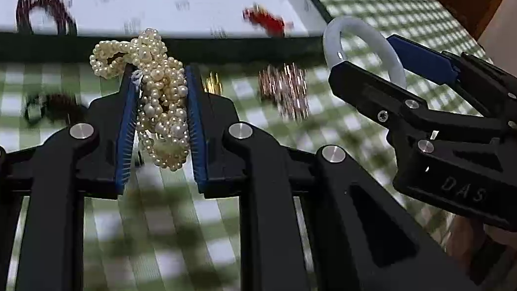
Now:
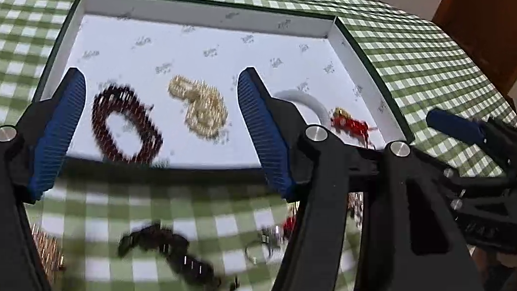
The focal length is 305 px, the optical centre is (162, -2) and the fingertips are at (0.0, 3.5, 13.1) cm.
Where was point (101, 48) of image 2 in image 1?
out of view
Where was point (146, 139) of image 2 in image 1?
[62, 26]
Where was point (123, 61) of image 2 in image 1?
out of view
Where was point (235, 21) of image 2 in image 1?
out of view
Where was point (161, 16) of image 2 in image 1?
out of view
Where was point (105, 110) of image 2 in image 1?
[28, 6]
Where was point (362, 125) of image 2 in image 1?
[282, 19]
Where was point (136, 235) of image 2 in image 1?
[43, 104]
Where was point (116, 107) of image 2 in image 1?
[38, 3]
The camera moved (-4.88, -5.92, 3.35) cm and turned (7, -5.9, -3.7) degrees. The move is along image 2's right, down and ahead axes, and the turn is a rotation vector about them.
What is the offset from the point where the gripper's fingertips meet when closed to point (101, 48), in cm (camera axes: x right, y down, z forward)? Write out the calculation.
Match in image 1: out of view, so can't triangulate
Estimated depth ≈ 30.4 cm
Right of the camera ≈ -6.3 cm
Down from the camera ≈ 5.1 cm
Offset = (right, down, depth) − fingertips = (-6.3, 5.1, 30.4) − (0.0, 3.5, 13.1) = (-6.3, 1.6, 17.3) cm
Between the fingers? no
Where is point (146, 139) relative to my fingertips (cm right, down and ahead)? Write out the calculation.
Match in image 1: (62, 26)
Lens distortion: too large to triangulate
Estimated depth ≈ 21.5 cm
Right of the camera ≈ -1.2 cm
Down from the camera ≈ 10.8 cm
Offset = (right, down, depth) − fingertips = (-1.2, 10.8, 21.5) − (0.0, 3.5, 13.1) = (-1.2, 7.3, 8.4) cm
Between the fingers? no
